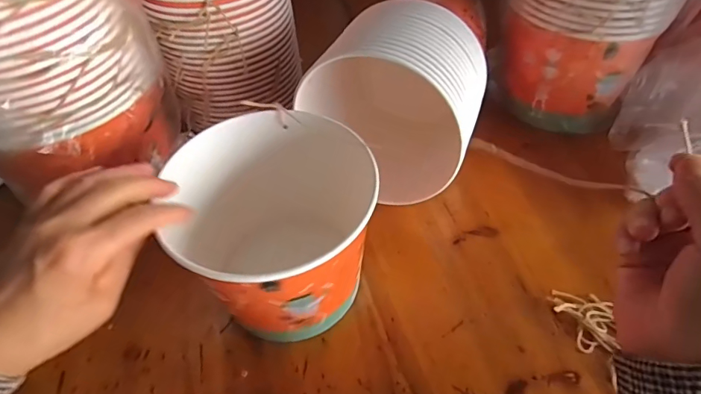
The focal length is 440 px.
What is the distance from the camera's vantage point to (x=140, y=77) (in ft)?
1.312

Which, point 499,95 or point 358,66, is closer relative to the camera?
point 358,66

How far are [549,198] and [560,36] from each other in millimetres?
161

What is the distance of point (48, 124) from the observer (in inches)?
13.94

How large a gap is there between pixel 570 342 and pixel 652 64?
31.3 cm

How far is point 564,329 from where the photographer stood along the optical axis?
37.8 cm

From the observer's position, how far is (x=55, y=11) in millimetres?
320

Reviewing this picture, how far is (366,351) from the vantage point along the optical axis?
378mm

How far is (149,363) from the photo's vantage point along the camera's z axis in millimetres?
377

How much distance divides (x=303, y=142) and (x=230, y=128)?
0.207ft

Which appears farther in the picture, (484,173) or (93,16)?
(484,173)

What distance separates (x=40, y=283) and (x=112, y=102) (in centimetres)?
19.7

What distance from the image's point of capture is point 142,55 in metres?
0.393

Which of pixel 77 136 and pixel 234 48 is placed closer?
pixel 77 136

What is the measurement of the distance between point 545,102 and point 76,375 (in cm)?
54.0

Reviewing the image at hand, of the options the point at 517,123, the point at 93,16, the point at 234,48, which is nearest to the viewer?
the point at 93,16

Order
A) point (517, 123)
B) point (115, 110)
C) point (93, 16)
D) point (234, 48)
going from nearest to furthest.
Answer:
point (93, 16) → point (115, 110) → point (234, 48) → point (517, 123)

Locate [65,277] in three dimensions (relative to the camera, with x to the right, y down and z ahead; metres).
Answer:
(-0.155, 0.044, 0.242)

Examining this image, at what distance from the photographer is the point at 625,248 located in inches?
9.88

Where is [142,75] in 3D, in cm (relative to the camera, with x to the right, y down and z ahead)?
(-18.8, -10.9, 40.1)

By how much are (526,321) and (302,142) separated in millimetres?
250

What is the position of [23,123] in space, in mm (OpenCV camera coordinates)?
(-254, -57, 345)

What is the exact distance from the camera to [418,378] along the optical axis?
36.0 centimetres
